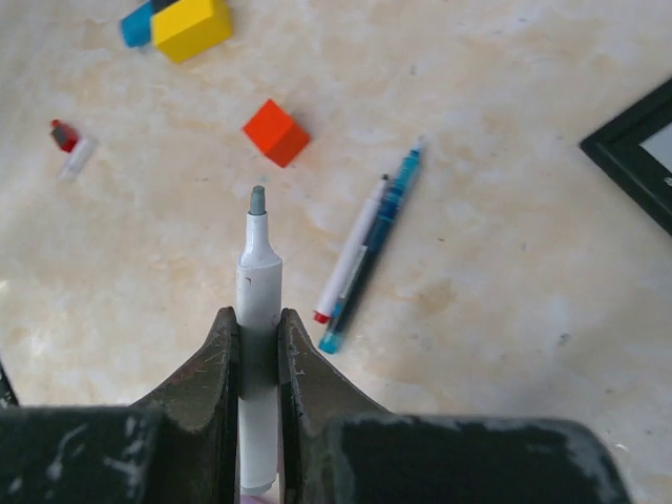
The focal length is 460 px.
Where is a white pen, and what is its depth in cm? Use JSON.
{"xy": [336, 282], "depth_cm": 24.5}
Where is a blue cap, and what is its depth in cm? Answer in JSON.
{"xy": [135, 23], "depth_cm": 33.5}
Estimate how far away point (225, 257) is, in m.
0.286
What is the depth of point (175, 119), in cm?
32.3
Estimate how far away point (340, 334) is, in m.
0.241
